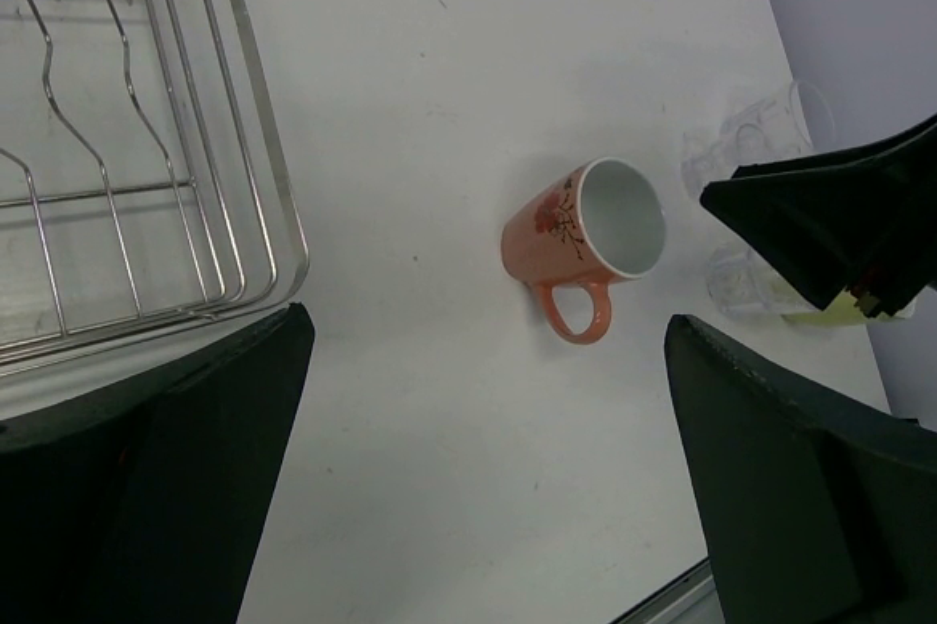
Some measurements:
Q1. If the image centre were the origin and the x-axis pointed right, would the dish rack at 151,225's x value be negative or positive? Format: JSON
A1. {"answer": "negative"}

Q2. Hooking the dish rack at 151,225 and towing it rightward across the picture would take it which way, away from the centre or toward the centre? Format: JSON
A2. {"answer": "toward the centre"}

